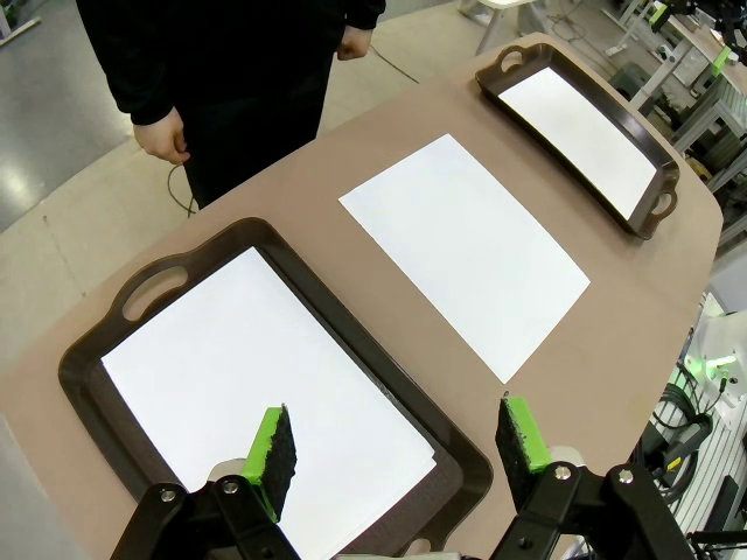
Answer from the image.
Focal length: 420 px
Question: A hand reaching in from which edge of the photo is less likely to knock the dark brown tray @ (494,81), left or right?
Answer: left

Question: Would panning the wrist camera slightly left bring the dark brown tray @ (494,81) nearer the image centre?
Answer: no

